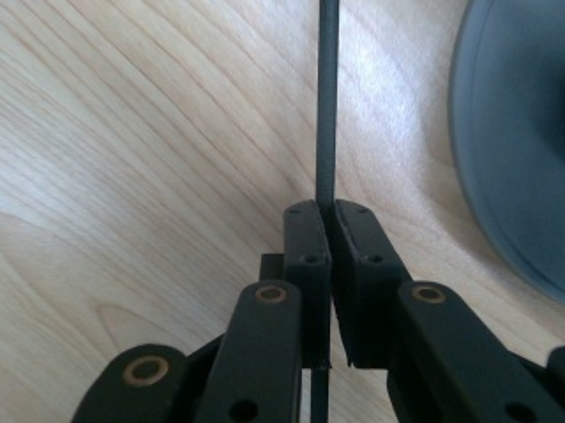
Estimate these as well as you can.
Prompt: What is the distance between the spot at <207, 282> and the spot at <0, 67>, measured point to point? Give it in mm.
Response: Approx. 98 mm.

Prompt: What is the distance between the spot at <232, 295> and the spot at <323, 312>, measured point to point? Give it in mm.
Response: Approx. 66 mm.

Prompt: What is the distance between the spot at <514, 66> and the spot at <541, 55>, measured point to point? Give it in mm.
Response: Approx. 8 mm.

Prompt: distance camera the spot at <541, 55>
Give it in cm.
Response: Approx. 12 cm.

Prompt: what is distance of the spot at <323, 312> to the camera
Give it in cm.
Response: Approx. 8 cm.

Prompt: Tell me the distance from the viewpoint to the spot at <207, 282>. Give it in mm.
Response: Approx. 137 mm.

